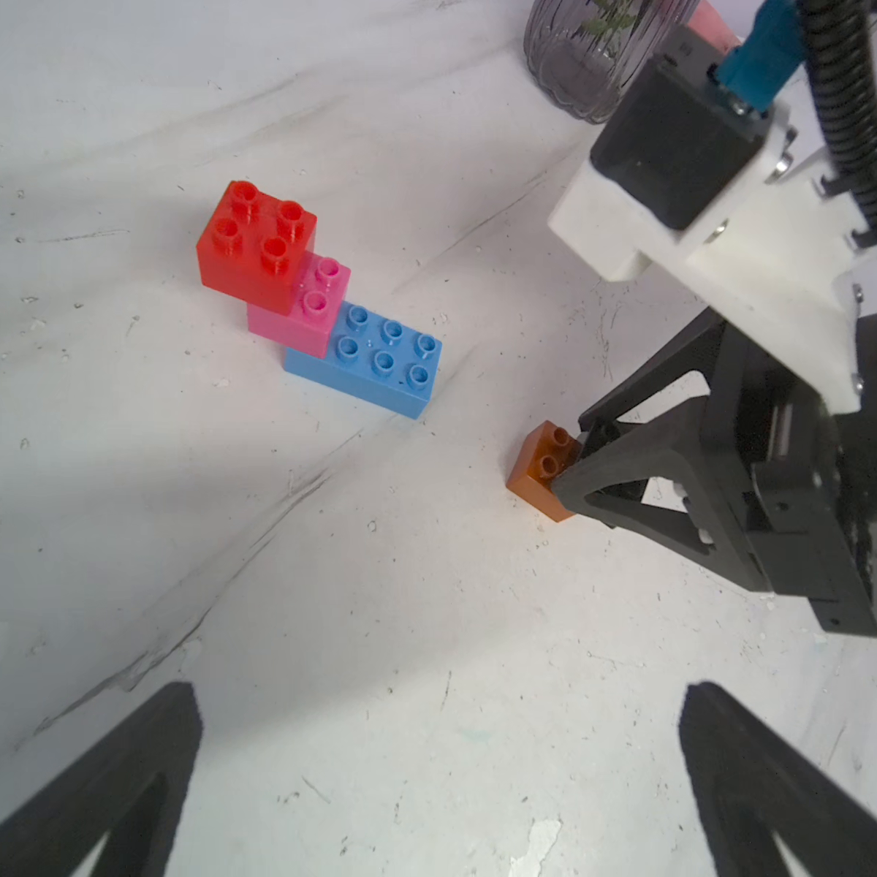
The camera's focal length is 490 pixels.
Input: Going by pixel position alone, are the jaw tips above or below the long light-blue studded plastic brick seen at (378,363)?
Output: below
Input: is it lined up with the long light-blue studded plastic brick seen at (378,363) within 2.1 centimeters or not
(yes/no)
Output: no
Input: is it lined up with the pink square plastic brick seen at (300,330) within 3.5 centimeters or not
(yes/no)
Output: no
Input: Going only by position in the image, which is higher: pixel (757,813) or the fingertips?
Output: the fingertips
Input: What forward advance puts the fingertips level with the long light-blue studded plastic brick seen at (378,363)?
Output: about 13.5 centimeters
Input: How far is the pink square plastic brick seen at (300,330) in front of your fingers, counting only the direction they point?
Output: about 12.3 centimeters
